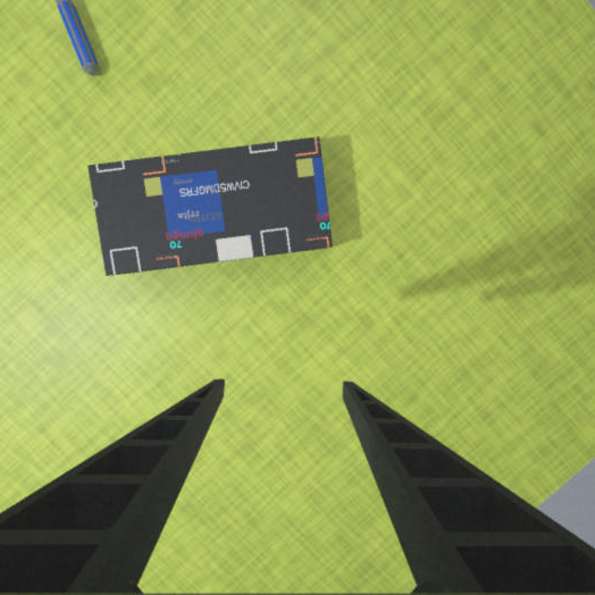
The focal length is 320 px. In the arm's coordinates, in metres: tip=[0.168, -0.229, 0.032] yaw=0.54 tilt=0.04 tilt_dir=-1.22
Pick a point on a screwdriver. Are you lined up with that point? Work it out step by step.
Screwdriver: at (74, 26)
Going straight down, the gripper lands at: (286, 329)
Offset right in the image ≈ -0.174 m
Offset up in the image ≈ 0.239 m
Image right, in the arm's axes = (cos(yaw), sin(yaw)) = (cos(0.54), sin(0.54)) = (0.858, 0.514)
Image up, in the arm's axes = (-sin(yaw), cos(yaw)) = (-0.514, 0.858)
Move = offset right × image right + offset up × image up = -0.174 × (0.858, 0.514) + 0.239 × (-0.514, 0.858) = (-0.272, 0.116) m
Target = tip + move = (0.168, -0.229) + (-0.272, 0.116) = (-0.104, -0.113) m
Distance to move = √((-0.272)² + 0.116²) = 0.296 m
Lined up (within 0.02 m)? 0.296 ≥ 0.02, so no
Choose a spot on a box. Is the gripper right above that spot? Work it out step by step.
Box: at (211, 206)
Going straight down, the gripper lands at: (286, 329)
Offset right in the image ≈ -0.060 m
Offset up in the image ≈ 0.101 m
Image right, in the arm's axes = (cos(yaw), sin(yaw)) = (cos(0.54), sin(0.54)) = (0.858, 0.514)
Image up, in the arm's axes = (-sin(yaw), cos(yaw)) = (-0.514, 0.858)
Move = offset right × image right + offset up × image up = -0.060 × (0.858, 0.514) + 0.101 × (-0.514, 0.858) = (-0.103, 0.056) m
Target = tip + move = (0.168, -0.229) + (-0.103, 0.056) = (0.065, -0.173) m
Distance to move = √((-0.103)² + 0.056²) = 0.117 m
Lined up (within 0.02 m)? 0.117 ≥ 0.02, so no
